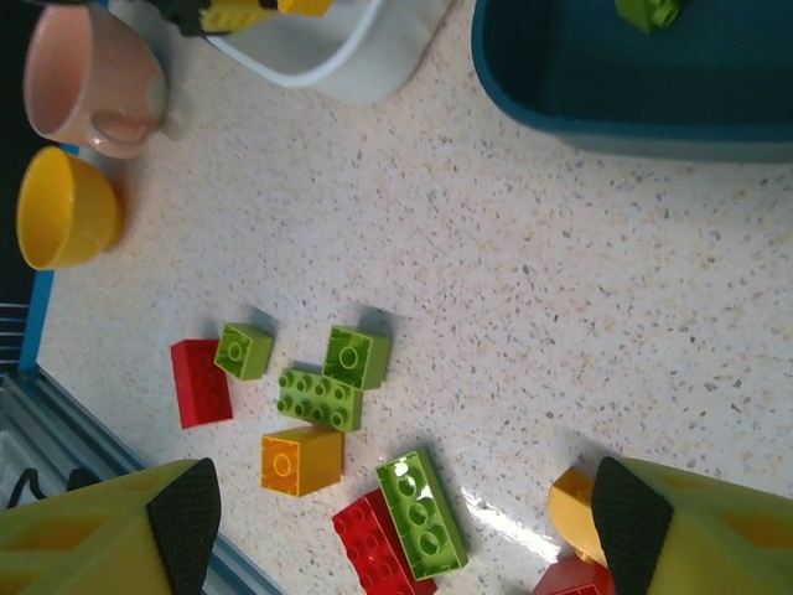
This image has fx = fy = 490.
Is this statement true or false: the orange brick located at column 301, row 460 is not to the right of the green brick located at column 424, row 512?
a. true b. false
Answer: a
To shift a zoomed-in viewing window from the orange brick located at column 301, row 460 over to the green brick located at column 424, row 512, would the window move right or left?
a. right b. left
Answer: a
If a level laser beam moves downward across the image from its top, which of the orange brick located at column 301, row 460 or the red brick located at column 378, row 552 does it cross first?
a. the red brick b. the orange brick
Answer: b
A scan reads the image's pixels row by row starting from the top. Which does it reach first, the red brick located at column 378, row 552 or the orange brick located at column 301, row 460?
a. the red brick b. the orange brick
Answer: b
